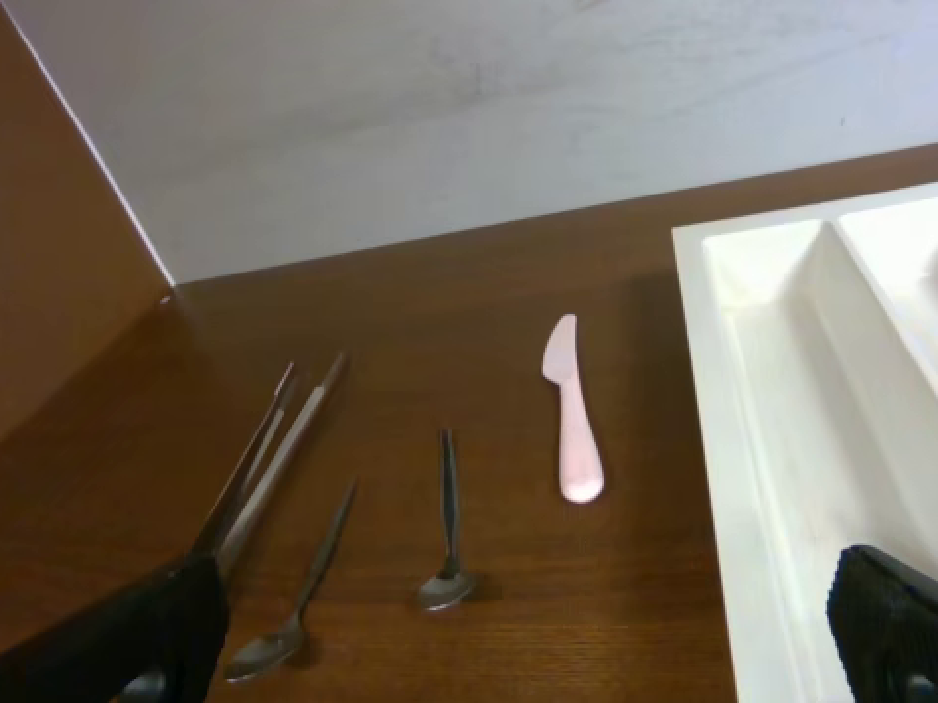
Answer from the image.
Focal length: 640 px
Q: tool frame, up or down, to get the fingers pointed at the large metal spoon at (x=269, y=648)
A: down
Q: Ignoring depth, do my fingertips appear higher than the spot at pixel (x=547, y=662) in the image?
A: yes
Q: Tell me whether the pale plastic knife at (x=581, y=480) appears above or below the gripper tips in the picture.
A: above
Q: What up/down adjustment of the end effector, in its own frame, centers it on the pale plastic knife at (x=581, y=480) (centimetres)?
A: 12.1 centimetres down
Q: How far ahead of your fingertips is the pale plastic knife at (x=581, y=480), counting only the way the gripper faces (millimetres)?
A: 185 millimetres
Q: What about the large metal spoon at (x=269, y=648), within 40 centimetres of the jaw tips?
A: yes
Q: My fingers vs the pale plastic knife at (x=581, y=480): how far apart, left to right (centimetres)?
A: 2.4 centimetres right
